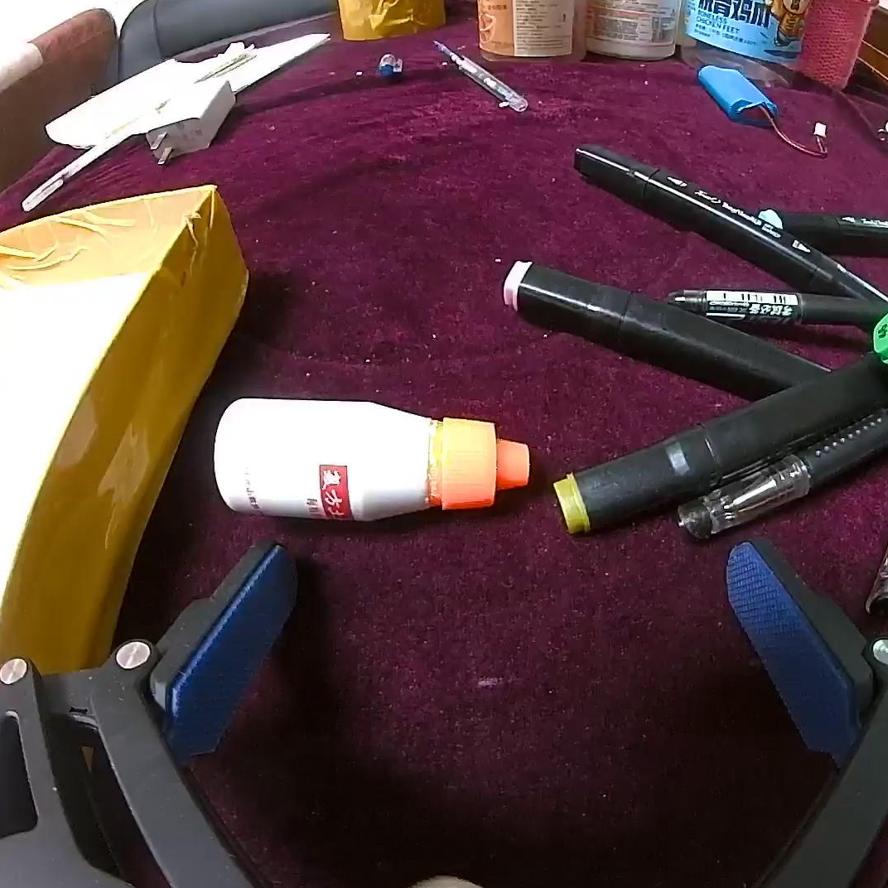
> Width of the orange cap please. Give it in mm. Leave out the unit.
22
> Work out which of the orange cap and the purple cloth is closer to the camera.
orange cap
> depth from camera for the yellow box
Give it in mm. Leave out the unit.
109
